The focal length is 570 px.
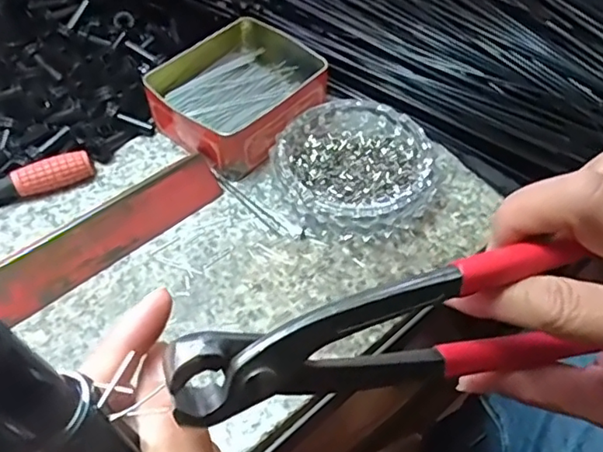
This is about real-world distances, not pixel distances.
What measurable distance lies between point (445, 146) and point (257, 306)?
213 millimetres

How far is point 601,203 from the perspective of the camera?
166mm

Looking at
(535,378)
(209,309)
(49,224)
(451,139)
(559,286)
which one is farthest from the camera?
(451,139)

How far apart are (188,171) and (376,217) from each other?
144mm

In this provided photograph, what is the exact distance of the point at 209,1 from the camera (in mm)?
523

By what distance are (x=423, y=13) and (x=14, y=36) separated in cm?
35.1

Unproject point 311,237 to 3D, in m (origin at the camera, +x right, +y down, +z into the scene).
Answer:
(0.007, 0.008, 0.423)

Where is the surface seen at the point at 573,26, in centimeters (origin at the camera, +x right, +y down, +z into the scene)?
(23.6, -17.4, 48.4)

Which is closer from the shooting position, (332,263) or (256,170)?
(332,263)

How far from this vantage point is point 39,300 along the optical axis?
38.5 cm

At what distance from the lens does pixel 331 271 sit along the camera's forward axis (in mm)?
404

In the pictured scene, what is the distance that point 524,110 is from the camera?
0.452 meters

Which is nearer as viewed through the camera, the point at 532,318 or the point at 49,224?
the point at 532,318

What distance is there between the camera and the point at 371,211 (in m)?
0.409

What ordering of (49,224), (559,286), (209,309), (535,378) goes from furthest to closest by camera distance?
(49,224) > (209,309) > (535,378) > (559,286)

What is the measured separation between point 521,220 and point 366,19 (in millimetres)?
385

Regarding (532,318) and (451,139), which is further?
(451,139)

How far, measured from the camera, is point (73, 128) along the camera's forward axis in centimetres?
46.7

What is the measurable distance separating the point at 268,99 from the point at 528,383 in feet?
1.096

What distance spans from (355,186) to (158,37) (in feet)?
0.763

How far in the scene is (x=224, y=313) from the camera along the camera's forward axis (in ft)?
1.261

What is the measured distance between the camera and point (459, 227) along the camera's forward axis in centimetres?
43.1

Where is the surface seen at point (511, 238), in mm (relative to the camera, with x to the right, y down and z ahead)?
(72, 4, 192)
